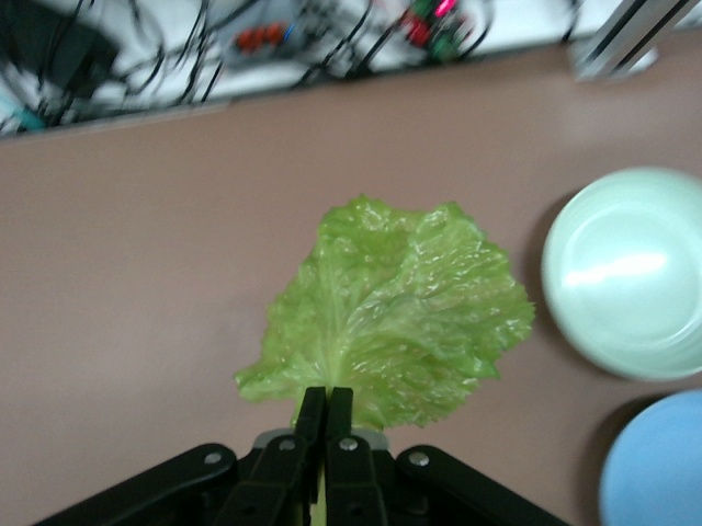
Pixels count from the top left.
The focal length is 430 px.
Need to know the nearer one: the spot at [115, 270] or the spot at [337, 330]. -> The spot at [337, 330]
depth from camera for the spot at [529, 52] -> 18.5 in
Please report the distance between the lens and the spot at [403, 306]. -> 6.7 in
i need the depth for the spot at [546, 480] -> 15.8 in
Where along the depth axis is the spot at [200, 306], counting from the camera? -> 17.1 in
